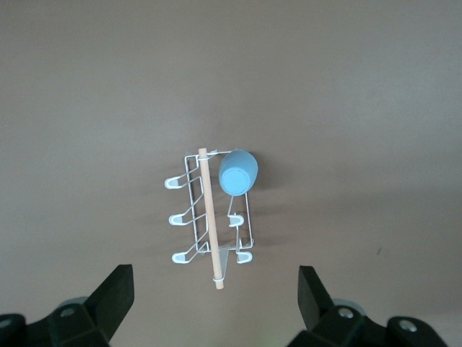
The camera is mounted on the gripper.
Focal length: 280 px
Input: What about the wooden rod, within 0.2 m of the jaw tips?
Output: No.
